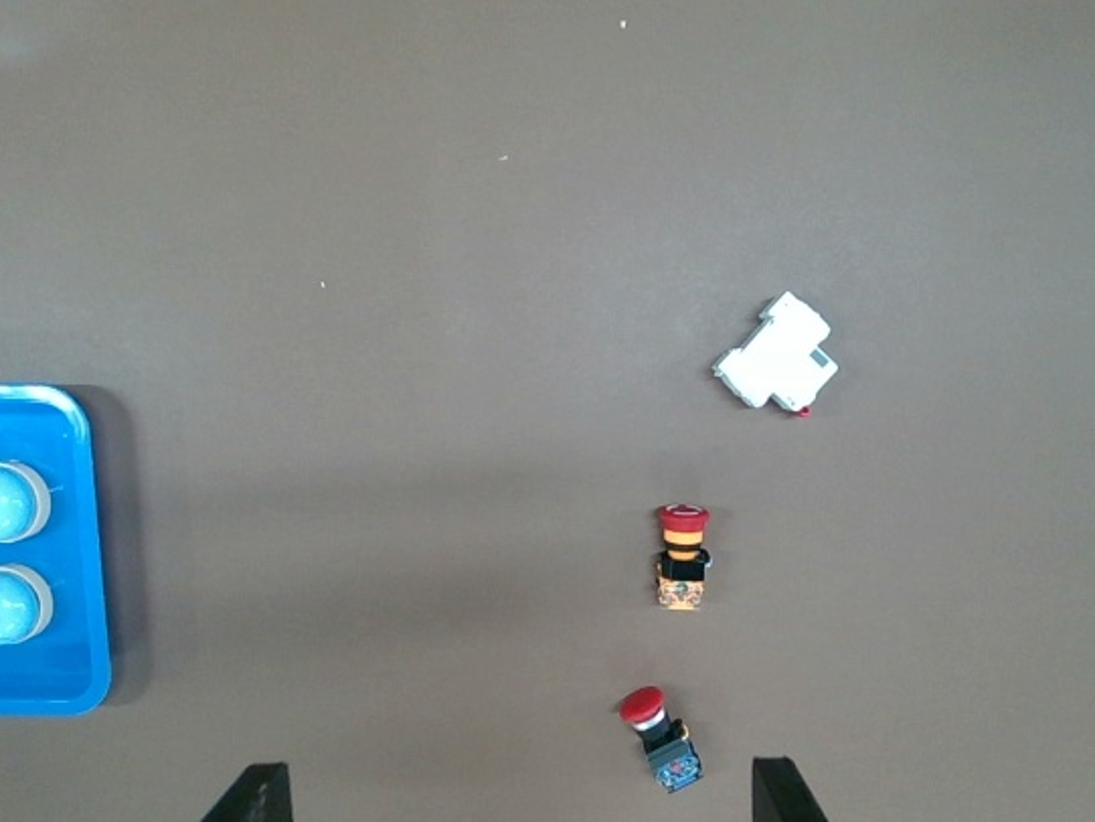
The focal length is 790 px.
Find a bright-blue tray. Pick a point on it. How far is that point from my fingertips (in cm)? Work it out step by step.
Where the fingertips would meet: at (521, 774), depth: about 16.4 cm
Bright-blue tray: at (53, 673), depth: about 64.6 cm
Forward = object depth - fingertip depth = 64.6 - 16.4 = 48.2 cm
Right of the fingertips: about -42.2 cm
Down from the fingertips: about 9.3 cm
Total distance = sqrt(forward^2 + right^2 + down^2) = sqrt(48.2^2 + (-42.2)^2 + 9.3^2) = 64.7 cm
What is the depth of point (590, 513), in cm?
62.1
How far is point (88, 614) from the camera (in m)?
0.610
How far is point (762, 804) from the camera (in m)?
0.143
